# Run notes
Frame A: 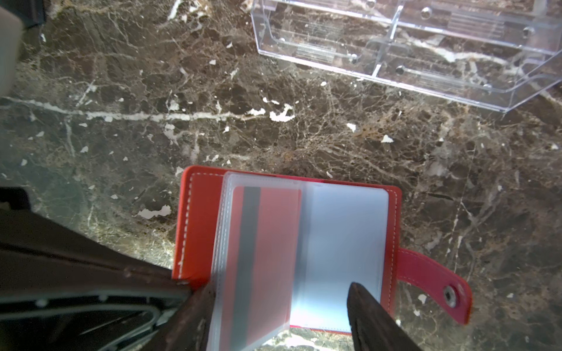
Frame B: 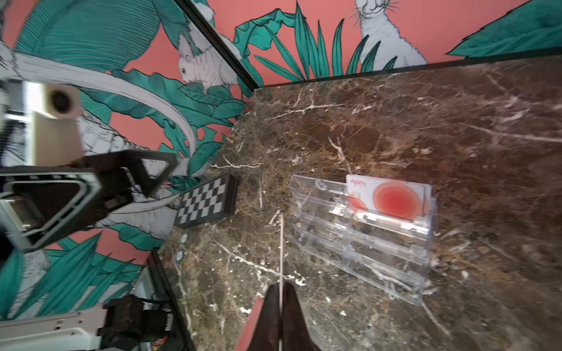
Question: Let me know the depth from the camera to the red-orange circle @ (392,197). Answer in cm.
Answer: 23.3 centimetres

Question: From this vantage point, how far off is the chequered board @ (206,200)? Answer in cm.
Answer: 59.7 centimetres

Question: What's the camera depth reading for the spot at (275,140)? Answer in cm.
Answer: 58.0 centimetres

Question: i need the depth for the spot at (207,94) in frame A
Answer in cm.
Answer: 17.6 centimetres

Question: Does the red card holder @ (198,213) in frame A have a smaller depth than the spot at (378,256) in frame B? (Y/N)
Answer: Y

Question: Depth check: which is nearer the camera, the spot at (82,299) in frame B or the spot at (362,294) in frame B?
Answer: the spot at (362,294) in frame B

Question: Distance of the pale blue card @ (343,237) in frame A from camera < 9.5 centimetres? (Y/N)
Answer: N

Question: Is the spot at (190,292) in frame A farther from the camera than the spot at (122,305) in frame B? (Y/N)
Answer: N

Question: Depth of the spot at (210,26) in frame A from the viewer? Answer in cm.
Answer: 18.0 centimetres

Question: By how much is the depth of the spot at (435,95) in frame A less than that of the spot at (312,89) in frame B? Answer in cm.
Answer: 43.0 centimetres

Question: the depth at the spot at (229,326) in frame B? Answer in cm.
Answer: 40.8 centimetres

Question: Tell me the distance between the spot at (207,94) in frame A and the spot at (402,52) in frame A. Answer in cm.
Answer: 16.5 centimetres

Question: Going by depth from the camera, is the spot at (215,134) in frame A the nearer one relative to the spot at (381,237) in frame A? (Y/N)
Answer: N

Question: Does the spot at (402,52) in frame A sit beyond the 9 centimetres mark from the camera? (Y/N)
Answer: Y

